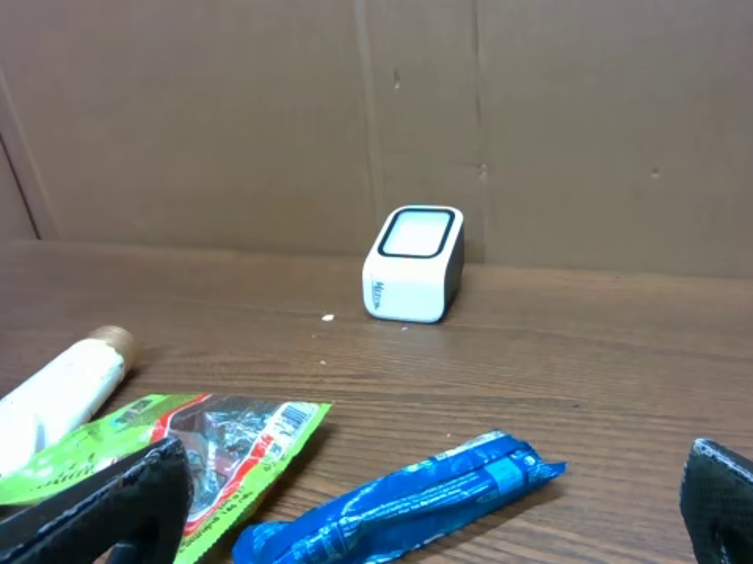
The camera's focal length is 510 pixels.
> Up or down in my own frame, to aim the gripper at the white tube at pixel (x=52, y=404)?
You'd move down.
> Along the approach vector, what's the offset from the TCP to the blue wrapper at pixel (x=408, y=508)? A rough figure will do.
That'd be 12 cm.
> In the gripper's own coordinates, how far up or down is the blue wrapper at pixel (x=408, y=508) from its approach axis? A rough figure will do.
Move 15 cm down.
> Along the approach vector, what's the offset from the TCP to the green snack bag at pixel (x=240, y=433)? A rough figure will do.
That'd be 20 cm.
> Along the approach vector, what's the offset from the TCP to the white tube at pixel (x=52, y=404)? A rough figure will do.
That'd be 24 cm.
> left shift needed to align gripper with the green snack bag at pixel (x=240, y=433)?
yes
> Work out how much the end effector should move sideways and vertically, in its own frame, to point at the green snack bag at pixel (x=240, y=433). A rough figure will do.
Move 13 cm left and 17 cm down.
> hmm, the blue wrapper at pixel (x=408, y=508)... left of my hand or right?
I'd say left.
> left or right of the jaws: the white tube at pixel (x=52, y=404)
I'd say left.
